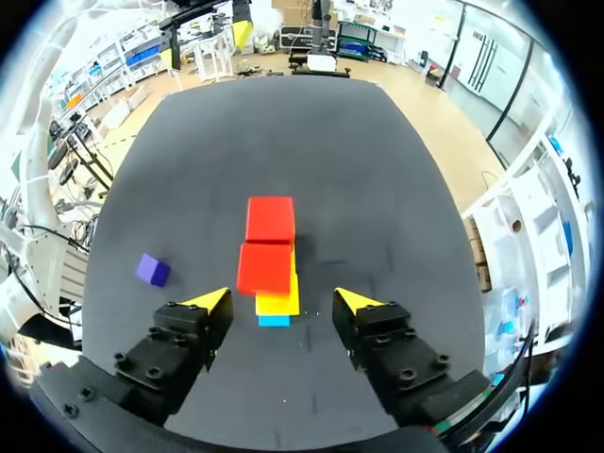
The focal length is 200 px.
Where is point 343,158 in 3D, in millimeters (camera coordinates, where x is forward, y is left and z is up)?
(311, -91, 102)

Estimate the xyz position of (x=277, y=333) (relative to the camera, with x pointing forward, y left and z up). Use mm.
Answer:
(193, 12, -125)

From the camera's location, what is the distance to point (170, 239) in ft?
0.79

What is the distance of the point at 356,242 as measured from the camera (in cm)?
24.4

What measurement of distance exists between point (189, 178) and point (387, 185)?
1.042 feet

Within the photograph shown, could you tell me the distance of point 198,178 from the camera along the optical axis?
0.29 metres

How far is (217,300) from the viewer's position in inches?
3.59

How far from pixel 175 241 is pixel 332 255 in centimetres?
20.9

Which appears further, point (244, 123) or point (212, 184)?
point (244, 123)

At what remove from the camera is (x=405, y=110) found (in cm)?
182.4

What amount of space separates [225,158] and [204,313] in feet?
0.93

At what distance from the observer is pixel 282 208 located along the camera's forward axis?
5.03 inches

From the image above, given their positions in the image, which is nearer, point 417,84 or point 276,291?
point 276,291

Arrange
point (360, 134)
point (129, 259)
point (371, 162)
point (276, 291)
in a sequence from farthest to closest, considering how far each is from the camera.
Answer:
point (360, 134), point (371, 162), point (129, 259), point (276, 291)

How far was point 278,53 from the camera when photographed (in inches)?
105.30

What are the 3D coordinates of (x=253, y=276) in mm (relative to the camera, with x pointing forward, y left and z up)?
(110, 21, -33)

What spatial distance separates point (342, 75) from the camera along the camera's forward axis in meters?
1.79

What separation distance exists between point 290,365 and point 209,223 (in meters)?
0.20

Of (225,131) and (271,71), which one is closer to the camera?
(225,131)

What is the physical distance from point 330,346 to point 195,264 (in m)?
0.19

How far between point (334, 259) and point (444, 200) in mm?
243

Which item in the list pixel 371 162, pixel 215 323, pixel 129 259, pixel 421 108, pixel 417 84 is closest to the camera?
pixel 215 323

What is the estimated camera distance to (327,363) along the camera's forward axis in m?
0.18
